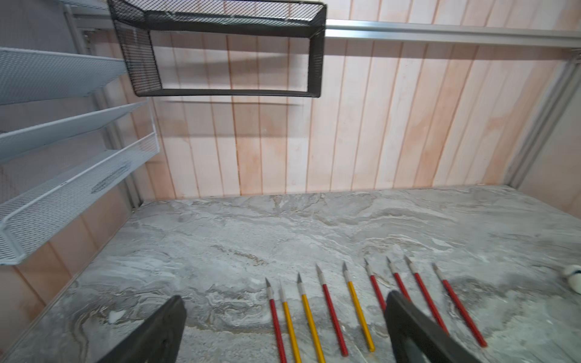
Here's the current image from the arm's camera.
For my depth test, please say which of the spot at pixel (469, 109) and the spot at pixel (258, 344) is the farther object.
the spot at pixel (469, 109)
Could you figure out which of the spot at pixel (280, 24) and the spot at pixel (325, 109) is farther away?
the spot at pixel (325, 109)
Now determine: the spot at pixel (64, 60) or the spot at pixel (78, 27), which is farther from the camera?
the spot at pixel (78, 27)
